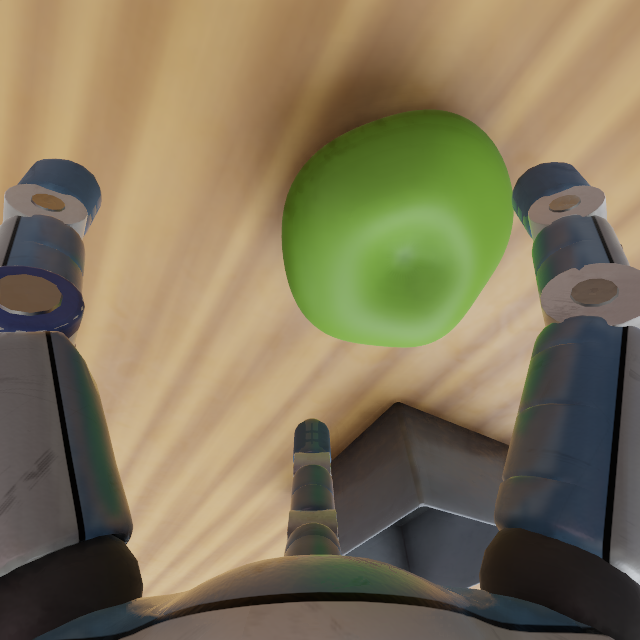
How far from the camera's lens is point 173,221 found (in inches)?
9.23

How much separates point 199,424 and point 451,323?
0.918ft

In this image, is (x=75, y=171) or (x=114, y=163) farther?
(x=114, y=163)

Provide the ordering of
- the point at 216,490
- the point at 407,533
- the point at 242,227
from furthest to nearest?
the point at 407,533 → the point at 216,490 → the point at 242,227

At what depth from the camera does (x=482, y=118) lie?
0.663 feet

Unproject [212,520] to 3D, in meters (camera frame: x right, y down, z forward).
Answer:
(-0.150, 0.280, 0.501)

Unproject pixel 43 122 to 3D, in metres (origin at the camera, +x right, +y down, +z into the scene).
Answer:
(-0.153, -0.109, 0.198)

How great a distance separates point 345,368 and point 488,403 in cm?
15.5

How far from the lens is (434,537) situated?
0.461m

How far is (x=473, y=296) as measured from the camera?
0.632ft

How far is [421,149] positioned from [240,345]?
0.207m

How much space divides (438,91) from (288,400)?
0.271 meters

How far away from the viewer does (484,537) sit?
1.323 feet

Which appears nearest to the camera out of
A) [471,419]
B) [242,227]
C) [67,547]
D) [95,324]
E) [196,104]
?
[67,547]

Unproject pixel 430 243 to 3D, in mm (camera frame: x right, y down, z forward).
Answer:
(54, -38, 176)

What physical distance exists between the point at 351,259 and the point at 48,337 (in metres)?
0.127

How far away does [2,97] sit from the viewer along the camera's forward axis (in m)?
0.190

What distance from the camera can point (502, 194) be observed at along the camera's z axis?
0.174 metres

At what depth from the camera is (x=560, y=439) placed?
0.172ft

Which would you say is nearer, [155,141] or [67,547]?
[67,547]

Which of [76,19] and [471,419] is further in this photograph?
[471,419]

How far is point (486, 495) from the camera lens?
0.318 metres

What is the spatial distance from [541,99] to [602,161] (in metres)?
0.060
